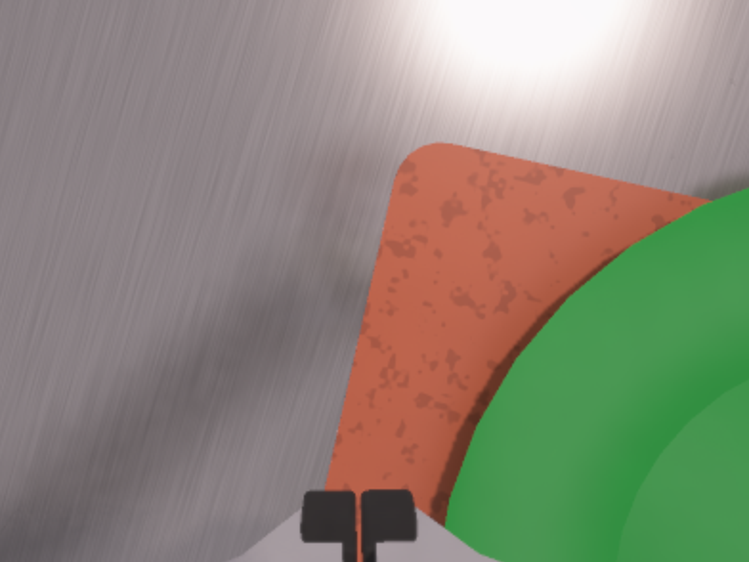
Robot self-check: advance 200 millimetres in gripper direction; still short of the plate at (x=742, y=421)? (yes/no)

No.

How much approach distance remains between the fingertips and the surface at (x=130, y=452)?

~114 millimetres.

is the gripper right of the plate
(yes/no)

No.

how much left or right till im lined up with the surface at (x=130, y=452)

Left: 68 millimetres.

